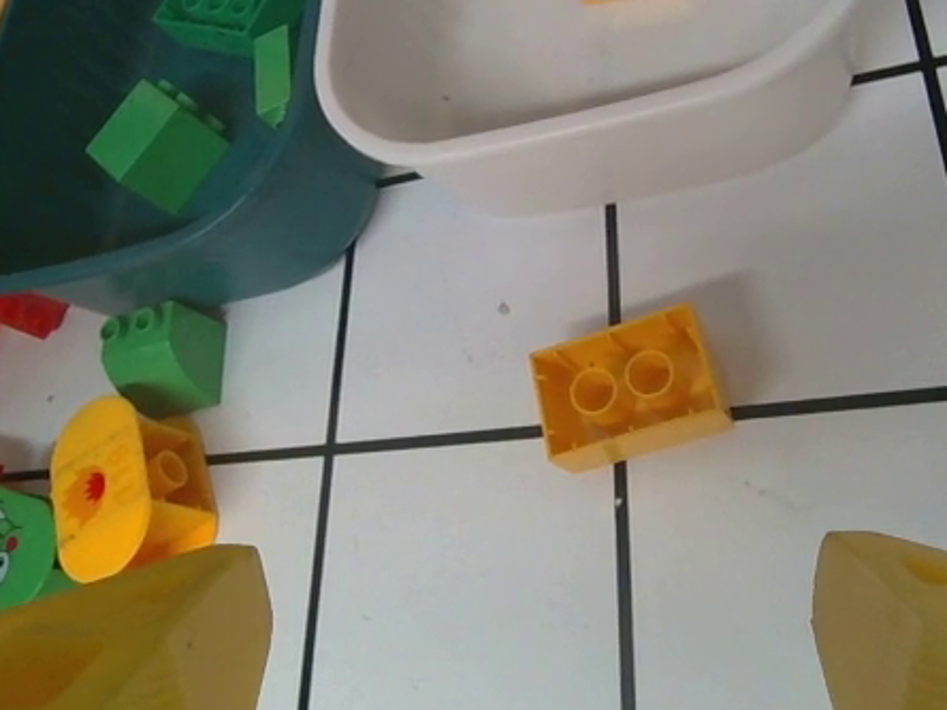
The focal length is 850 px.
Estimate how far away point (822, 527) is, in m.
0.212
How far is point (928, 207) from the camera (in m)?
0.233
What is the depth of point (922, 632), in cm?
6.9
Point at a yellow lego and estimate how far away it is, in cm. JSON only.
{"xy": [630, 386], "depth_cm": 22.5}
